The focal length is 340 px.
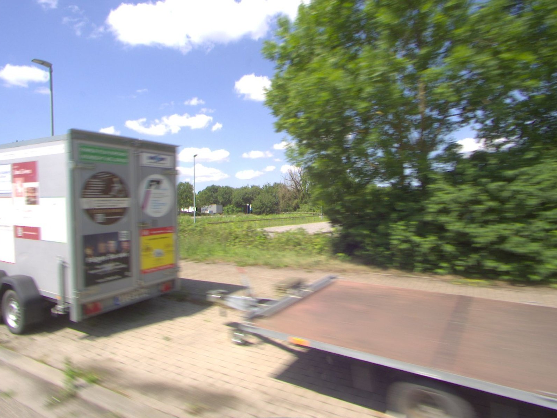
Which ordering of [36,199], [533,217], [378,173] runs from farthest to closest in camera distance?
1. [378,173]
2. [533,217]
3. [36,199]

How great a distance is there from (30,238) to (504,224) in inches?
290

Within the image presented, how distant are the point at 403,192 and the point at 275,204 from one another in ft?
192

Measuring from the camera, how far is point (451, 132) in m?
8.33

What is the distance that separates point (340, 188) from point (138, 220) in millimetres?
6105

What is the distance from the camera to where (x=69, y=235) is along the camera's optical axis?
3.95 meters

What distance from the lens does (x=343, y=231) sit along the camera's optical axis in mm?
8209

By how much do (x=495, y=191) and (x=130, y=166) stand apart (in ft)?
19.5

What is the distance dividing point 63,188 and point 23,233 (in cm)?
111

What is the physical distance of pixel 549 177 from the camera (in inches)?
226

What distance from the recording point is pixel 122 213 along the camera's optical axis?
14.5ft

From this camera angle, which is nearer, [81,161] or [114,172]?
[81,161]

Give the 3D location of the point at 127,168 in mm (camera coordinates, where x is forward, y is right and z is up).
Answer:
(4499, -1972, 507)

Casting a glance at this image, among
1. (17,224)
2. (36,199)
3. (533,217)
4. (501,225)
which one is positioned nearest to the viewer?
(36,199)

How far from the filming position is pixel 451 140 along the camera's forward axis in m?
9.96

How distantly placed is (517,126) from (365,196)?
14.3ft

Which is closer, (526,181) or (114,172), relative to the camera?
(114,172)

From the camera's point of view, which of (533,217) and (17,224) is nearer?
(17,224)

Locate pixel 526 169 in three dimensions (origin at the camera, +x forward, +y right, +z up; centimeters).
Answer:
(599, 436, 66)

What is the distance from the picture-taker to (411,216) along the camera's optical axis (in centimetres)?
706

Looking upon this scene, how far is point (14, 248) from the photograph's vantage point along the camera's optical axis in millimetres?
4658

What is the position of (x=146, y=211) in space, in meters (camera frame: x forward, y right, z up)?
(4.76, -1.84, -0.03)

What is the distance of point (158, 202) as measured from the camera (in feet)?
16.2
